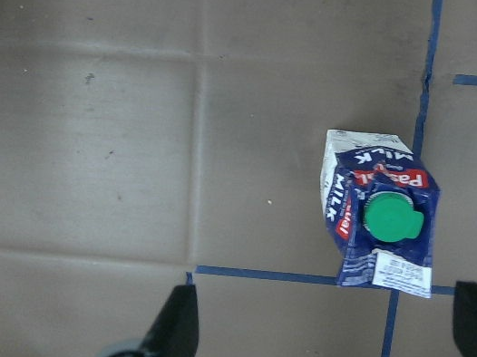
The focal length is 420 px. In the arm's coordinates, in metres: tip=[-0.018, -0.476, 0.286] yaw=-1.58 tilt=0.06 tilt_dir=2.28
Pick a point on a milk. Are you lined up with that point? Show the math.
Milk: at (381, 210)
Going straight down, the gripper lands at: (315, 158)
Error right in the picture ≈ 0.041 m
Error up in the picture ≈ -0.002 m
Picture right, in the arm's axes = (cos(yaw), sin(yaw)) = (cos(-1.58), sin(-1.58)) = (-0.009, -1.000)
Picture up, in the arm's axes = (-sin(yaw), cos(yaw)) = (1.000, -0.009)
Move = error right · picture right + error up · picture up = 0.041 · (-0.009, -1.000) + (-0.002) · (1.000, -0.009) = (-0.002, -0.041) m
New position = tip + move = (-0.018, -0.476) + (-0.002, -0.041) = (-0.020, -0.517) m
Length of the move = √((-0.002)² + (-0.041)²) = 0.041 m
Lined up (within 0.02 m)? 0.041 ≥ 0.02, so no
